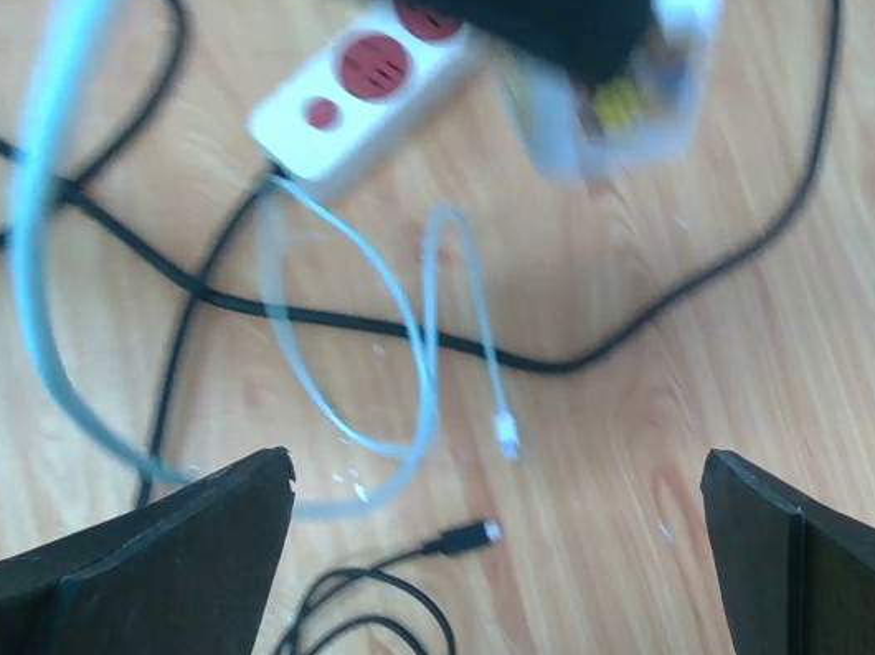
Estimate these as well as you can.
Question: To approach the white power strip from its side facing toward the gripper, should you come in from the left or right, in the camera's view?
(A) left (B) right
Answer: (B)

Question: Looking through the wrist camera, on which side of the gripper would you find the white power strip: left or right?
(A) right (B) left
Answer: (B)

